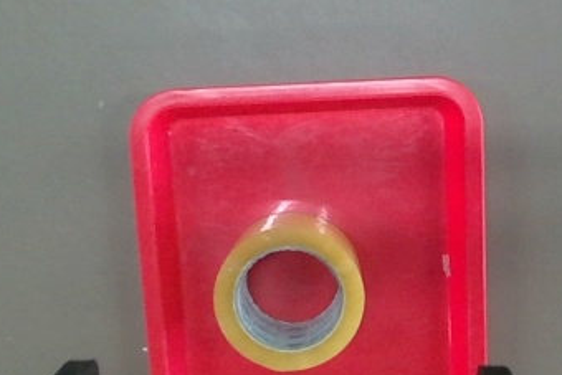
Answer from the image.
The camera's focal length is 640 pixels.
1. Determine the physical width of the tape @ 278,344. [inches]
4.6 inches
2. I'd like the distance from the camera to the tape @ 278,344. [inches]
19.3 inches
